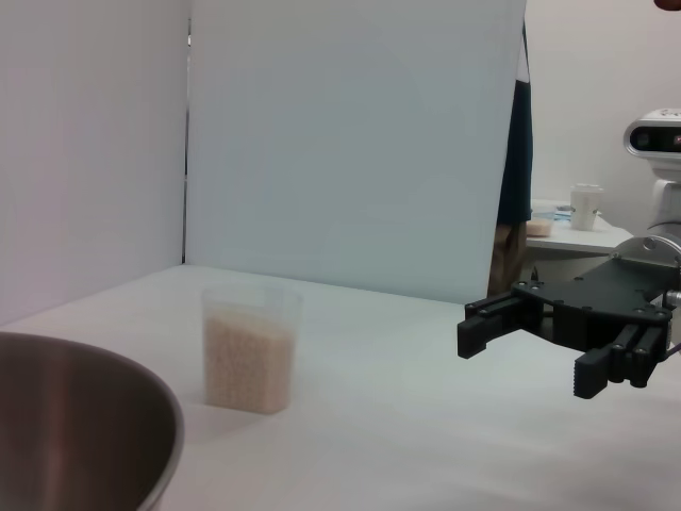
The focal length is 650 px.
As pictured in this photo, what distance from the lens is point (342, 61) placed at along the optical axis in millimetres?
747

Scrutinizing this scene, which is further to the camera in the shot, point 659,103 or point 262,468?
point 659,103

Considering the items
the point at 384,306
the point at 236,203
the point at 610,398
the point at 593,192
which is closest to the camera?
the point at 610,398

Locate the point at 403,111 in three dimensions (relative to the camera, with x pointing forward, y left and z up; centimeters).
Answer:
(73.8, -8.0, 16.7)

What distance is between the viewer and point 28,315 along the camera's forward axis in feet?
1.969

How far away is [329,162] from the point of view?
0.773m

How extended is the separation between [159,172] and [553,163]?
1416mm

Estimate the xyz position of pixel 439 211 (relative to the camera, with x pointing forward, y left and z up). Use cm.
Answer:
(74.8, -12.3, 5.4)

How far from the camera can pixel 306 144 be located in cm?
77.6

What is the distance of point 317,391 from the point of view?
48.2 cm

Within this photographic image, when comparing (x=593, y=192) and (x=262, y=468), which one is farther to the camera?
(x=593, y=192)

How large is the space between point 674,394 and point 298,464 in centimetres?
32.7

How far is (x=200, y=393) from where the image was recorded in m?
0.465

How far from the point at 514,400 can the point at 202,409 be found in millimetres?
231

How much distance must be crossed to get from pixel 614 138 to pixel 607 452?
160.7 cm

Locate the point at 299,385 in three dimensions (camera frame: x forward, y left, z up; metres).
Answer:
(0.488, 0.025, -0.096)

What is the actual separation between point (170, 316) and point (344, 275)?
23.8 centimetres

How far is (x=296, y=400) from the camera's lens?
18.19 inches

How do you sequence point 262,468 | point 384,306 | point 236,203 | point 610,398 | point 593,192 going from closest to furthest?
point 262,468, point 610,398, point 384,306, point 236,203, point 593,192

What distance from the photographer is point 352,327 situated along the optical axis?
64.1cm

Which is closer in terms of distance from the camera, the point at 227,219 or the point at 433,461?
the point at 433,461

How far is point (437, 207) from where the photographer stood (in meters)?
0.748

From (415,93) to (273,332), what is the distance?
404 millimetres
